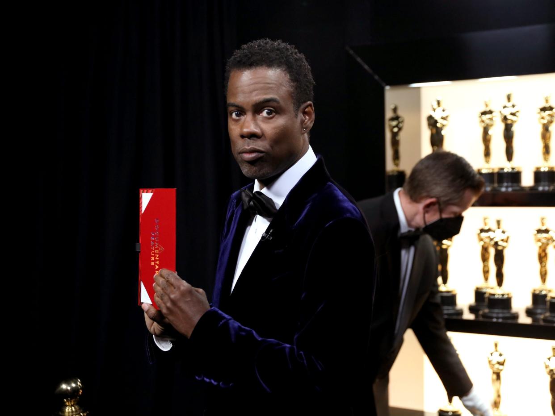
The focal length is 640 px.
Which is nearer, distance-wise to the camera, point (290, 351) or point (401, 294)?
point (290, 351)

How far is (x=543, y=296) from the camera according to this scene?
104 inches

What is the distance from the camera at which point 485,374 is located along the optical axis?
9.49ft

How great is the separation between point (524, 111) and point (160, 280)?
6.84 feet

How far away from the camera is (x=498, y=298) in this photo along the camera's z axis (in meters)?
2.69

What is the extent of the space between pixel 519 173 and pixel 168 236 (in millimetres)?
1909

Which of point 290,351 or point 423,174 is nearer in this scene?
point 290,351

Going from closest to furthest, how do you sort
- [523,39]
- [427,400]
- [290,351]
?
[290,351], [523,39], [427,400]

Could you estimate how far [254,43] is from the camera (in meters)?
1.29

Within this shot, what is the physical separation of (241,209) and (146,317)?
0.30 meters

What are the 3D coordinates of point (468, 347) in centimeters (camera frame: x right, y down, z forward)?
(87, 64, 294)

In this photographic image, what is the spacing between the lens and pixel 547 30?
2.39 m

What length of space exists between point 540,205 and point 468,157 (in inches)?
15.7

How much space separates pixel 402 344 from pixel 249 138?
1.90 meters

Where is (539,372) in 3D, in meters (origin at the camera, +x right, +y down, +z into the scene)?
(1.13, 0.71, 2.77)

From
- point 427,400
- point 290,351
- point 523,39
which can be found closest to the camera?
point 290,351

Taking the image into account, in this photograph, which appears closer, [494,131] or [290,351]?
[290,351]

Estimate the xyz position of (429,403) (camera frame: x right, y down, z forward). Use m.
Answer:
(0.69, 0.89, 2.94)

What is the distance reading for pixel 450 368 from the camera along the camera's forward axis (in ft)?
8.58

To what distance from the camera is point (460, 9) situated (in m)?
2.58

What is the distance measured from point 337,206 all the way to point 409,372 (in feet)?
6.57

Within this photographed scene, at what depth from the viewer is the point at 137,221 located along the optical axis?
2707mm

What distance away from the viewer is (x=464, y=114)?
2.86 meters
